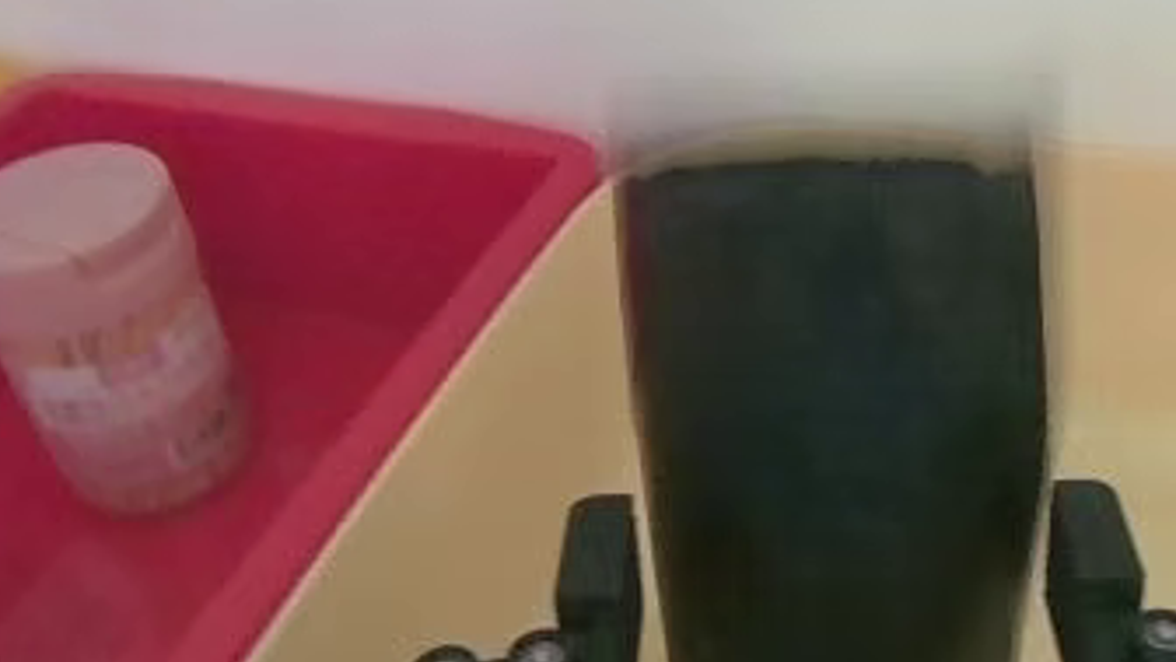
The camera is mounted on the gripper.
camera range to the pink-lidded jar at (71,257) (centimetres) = 29.6
